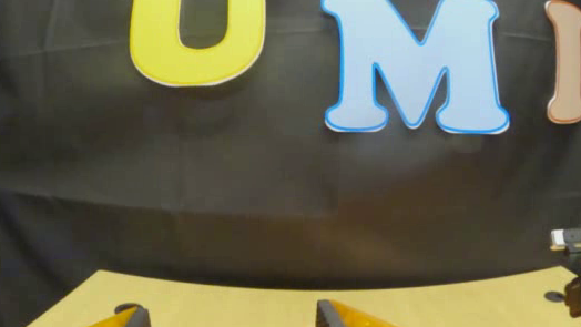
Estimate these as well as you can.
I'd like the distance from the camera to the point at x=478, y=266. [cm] 50.2 centimetres
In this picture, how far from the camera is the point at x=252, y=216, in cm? 49.3 centimetres
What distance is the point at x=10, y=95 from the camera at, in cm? 45.8 centimetres
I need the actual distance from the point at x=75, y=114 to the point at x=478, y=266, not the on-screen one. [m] 0.699 metres
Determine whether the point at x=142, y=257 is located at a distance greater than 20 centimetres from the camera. yes
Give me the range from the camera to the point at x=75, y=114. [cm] 46.7 centimetres
